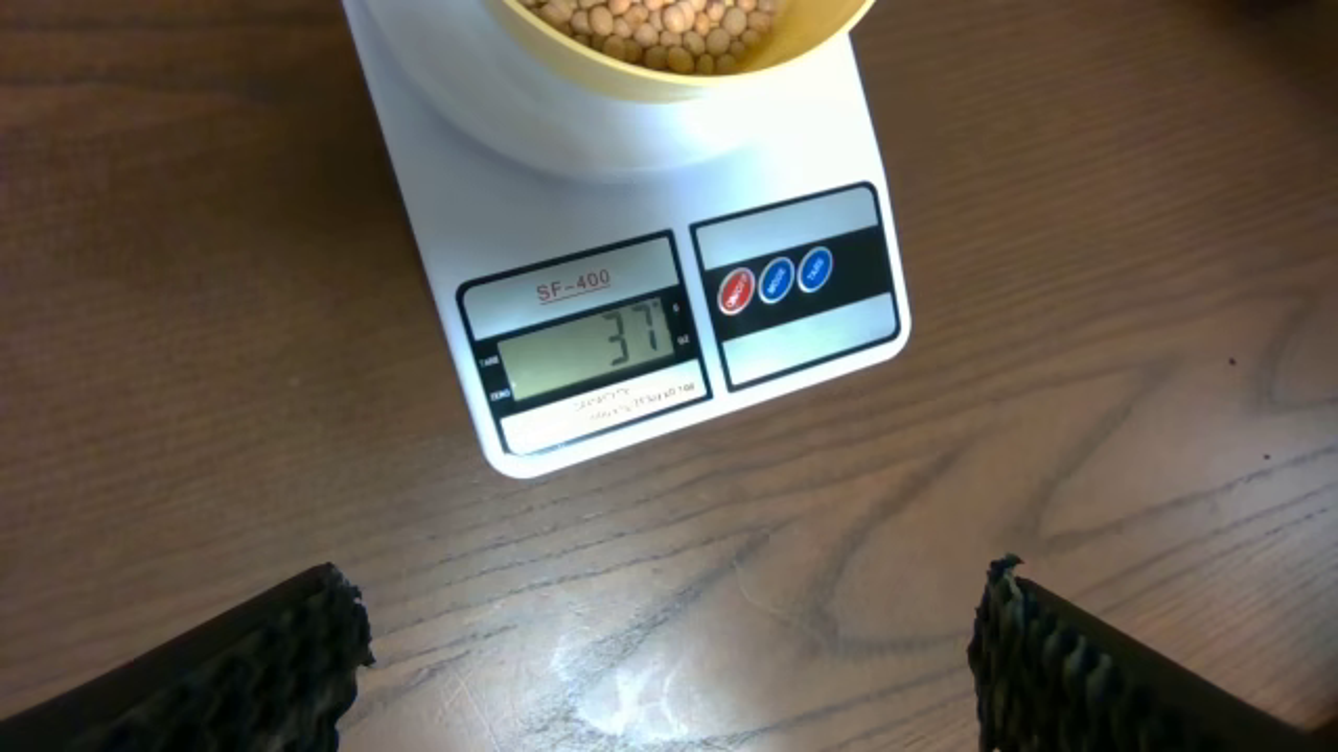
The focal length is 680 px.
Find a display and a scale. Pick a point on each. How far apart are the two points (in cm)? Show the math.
Display: at (596, 345), depth ≈ 20.8 cm
Scale: at (657, 239), depth ≈ 20.9 cm
Gap across the image ≈ 3.8 cm
Depth gap = 20.9 − 20.8 = 0.1 cm
Total distance = √(gap across the image² + depth gap²) = √(3.8² + 0.1²) = 3.8 cm
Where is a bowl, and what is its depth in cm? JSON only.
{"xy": [573, 59], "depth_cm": 14.7}
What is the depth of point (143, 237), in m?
0.19
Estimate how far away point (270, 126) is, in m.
0.20
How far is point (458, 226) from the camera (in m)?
0.19
